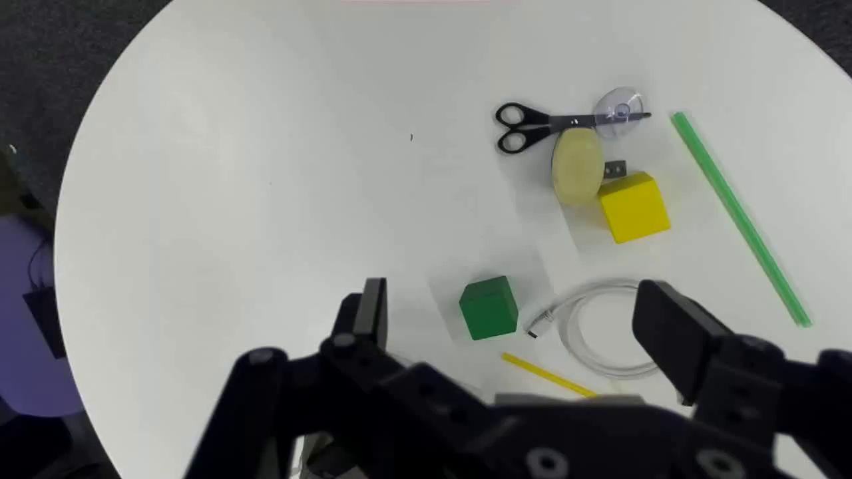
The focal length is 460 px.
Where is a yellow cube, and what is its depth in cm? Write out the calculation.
Location: (635, 207)
Edge pixels: (623, 178), (643, 237)
Size in pixels = sqrt((643 - 623)^2 + (237 - 178)^2) = 62 px
Physical size ≈ 5.8 cm
Depth = focal length * physical size / size in pixels = 460 * 5.8 / 62 = 43.0 cm
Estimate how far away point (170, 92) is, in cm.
57.0
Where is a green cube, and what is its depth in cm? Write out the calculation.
Location: (489, 310)
Edge pixels: (483, 280), (496, 336)
Size in pixels = sqrt((496 - 483)^2 + (336 - 280)^2) = 57 px
Physical size ≈ 6.4 cm
Depth = focal length * physical size / size in pixels = 460 * 6.4 / 57 = 51.6 cm
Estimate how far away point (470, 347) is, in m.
0.564
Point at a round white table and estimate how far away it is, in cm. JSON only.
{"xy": [266, 199], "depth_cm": 57.8}
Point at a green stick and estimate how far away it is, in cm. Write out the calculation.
Location: (742, 219)
Edge pixels: (675, 114), (807, 327)
Size in pixels = sqrt((807 - 675)^2 + (327 - 114)^2) = 251 px
Physical size ≈ 25.4 cm
Depth = focal length * physical size / size in pixels = 460 * 25.4 / 251 = 46.5 cm
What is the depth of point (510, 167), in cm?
48.8
